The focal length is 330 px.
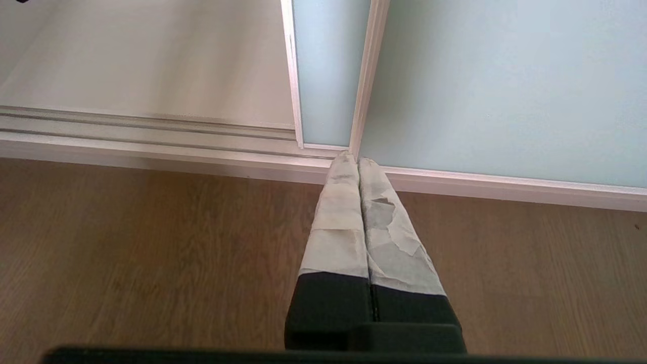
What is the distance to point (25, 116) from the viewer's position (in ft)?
2.374

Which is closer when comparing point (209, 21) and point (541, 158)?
point (541, 158)

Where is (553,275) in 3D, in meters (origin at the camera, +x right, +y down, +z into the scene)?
(0.486, 0.197, 0.694)

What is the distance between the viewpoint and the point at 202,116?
0.732 metres

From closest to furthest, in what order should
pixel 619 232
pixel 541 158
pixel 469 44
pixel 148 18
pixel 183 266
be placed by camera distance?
pixel 469 44 < pixel 541 158 < pixel 183 266 < pixel 619 232 < pixel 148 18

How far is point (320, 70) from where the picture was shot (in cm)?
49.1

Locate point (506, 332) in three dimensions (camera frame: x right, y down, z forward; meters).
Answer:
(0.357, 0.297, 0.645)

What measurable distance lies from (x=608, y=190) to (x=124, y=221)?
40.31 inches

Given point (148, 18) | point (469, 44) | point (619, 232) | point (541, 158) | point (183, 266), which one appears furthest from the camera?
point (148, 18)

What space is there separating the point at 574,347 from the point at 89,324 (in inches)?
37.36

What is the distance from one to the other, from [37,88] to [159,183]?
0.368 m

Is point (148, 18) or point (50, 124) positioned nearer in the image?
point (50, 124)

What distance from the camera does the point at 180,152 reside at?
0.697 meters

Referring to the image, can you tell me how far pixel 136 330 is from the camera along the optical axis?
615 mm

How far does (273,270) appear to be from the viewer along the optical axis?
0.671m

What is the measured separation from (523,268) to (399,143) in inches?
15.73

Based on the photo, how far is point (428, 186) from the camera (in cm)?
71.8

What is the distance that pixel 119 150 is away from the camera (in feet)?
2.302

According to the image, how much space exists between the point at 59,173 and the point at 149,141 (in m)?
0.244

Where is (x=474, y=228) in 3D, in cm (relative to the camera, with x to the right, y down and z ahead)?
(32.8, 9.9, 72.2)

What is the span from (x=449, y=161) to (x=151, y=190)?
2.113 ft

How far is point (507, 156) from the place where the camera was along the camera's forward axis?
59.4cm

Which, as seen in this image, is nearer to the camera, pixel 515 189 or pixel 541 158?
pixel 541 158
